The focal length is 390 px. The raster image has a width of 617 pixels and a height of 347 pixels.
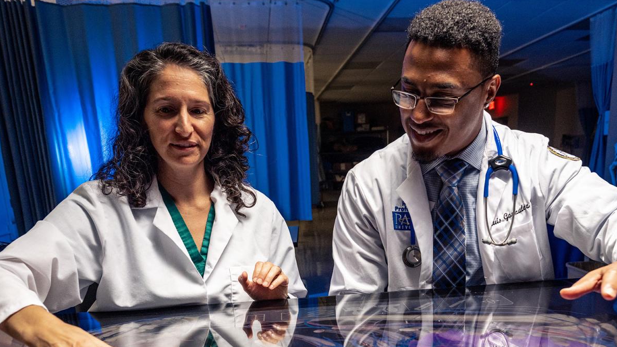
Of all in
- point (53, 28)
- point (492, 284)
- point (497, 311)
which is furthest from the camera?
point (53, 28)

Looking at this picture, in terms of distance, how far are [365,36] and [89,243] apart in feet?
15.4

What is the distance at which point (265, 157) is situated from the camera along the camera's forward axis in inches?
150

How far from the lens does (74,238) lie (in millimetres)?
1158

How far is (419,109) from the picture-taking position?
1232mm

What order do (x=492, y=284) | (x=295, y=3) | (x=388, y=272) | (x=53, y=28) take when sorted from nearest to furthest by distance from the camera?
(x=492, y=284)
(x=388, y=272)
(x=53, y=28)
(x=295, y=3)

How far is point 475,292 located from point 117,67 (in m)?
2.95

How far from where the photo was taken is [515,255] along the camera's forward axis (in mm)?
1332

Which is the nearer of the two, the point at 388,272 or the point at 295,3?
the point at 388,272

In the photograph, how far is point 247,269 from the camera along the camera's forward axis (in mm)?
1312

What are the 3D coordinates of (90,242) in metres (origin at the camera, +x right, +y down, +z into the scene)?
(-0.69, 0.22, 1.20)

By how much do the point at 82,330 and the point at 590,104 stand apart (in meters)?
7.47

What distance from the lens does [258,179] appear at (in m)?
3.77

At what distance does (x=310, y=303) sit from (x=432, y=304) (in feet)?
0.97

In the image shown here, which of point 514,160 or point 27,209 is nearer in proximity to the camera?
point 514,160

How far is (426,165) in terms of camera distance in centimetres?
142

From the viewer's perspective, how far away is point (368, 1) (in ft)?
13.5

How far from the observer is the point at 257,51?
3.85 m

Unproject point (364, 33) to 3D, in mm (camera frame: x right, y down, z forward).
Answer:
(705, -1796, 5090)

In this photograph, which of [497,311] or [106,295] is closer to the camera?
[497,311]

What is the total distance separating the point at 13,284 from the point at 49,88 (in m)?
2.63

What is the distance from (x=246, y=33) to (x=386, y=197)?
292cm

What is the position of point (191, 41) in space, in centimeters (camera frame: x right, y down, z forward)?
(-92, -103, 299)
